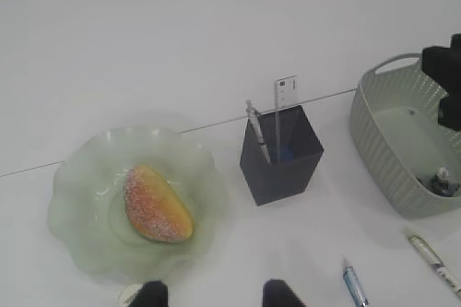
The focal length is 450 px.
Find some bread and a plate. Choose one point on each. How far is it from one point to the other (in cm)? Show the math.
Bread: at (159, 216), depth ≈ 55.1 cm
Plate: at (88, 218), depth ≈ 59.6 cm
Difference across the image ≈ 9.9 cm
Depth difference = 59.6 - 55.1 = 4.5 cm
Straight-line distance = √(difference across the image² + depth difference²) = √(9.9² + 4.5²) = 10.9 cm
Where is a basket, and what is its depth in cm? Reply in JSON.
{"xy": [403, 145], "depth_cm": 68.5}
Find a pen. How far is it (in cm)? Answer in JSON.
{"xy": [349, 277], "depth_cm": 57.8}
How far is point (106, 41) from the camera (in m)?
0.77
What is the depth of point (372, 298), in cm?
57.6
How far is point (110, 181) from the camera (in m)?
0.63
